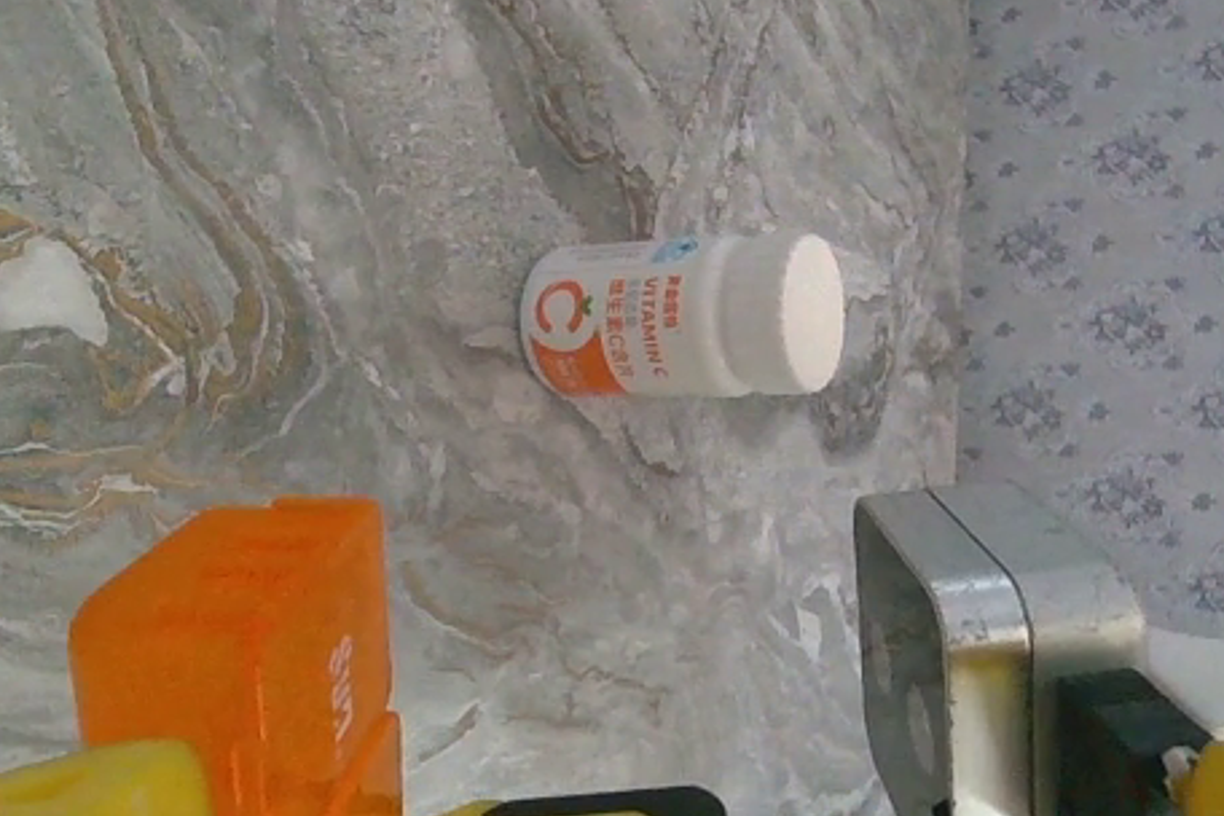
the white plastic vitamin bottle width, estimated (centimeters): 4.1
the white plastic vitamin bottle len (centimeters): 8.9
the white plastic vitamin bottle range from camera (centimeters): 26.8
